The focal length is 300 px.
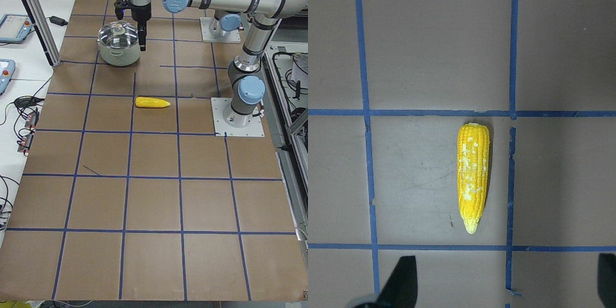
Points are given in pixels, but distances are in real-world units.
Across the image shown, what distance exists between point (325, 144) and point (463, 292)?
356 millimetres

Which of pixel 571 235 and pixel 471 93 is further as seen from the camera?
pixel 571 235

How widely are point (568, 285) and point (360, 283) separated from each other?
37.9cm

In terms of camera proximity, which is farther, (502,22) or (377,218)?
(377,218)

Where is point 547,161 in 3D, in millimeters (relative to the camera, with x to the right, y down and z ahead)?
(143, 12, 489)

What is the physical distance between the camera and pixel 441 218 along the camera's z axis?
1.711 ft

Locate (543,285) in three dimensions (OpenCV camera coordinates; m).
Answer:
(0.147, 0.239, 0.532)

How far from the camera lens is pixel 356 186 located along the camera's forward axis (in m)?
0.520

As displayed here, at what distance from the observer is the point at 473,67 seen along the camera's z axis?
46.9 centimetres

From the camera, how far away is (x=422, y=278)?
1.788ft

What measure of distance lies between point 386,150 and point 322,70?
0.519 ft

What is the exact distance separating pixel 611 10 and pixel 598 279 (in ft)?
1.442

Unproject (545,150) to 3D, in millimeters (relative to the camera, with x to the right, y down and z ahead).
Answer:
(138, -6, 486)

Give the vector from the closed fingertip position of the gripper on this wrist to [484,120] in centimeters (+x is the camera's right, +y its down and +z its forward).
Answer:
(1.3, -11.2, 32.5)

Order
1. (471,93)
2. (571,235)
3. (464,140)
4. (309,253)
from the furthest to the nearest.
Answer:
1. (309,253)
2. (571,235)
3. (471,93)
4. (464,140)

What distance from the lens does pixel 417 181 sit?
511mm

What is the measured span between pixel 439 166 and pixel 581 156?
9.30 inches

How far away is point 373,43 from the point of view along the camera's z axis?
47.4 cm

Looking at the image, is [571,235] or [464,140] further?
[571,235]

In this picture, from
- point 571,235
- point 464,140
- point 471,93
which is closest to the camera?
point 464,140

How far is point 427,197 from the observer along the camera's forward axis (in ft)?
1.692

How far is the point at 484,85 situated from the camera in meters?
0.473

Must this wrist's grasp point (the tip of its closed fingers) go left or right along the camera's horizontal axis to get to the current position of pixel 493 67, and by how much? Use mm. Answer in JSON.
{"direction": "right", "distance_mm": 27}

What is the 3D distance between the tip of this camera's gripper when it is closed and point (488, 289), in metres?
0.427

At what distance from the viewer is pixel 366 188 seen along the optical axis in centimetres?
52.0

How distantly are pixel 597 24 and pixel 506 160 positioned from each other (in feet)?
0.832

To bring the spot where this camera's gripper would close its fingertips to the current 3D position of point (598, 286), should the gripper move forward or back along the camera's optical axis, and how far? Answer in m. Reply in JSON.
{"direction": "back", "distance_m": 0.019}
